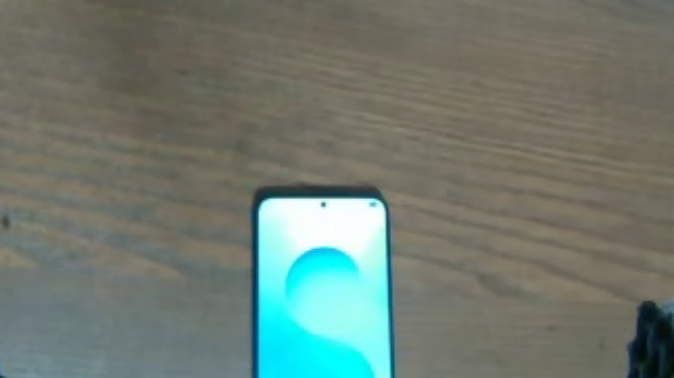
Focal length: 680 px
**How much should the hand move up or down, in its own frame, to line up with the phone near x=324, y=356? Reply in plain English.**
In the end effector's frame, the vertical correction needed to align with the phone near x=324, y=356 is 7.7 in down.

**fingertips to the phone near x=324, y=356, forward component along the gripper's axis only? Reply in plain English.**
Counting only the direction the gripper points, the phone near x=324, y=356 is ahead of the jaw tips by 7.4 in.

